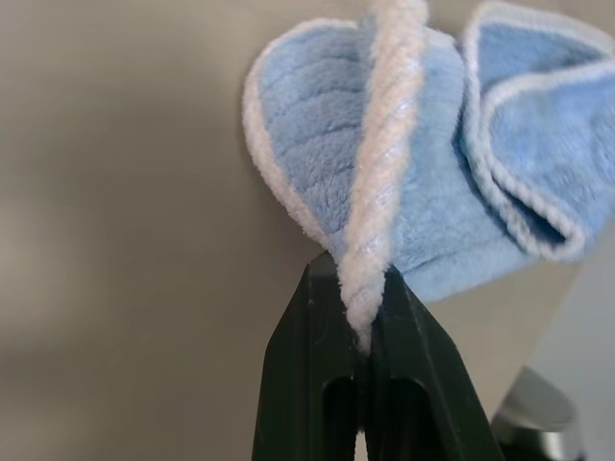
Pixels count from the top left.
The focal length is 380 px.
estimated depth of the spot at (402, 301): 0.068m
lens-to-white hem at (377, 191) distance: 0.068m
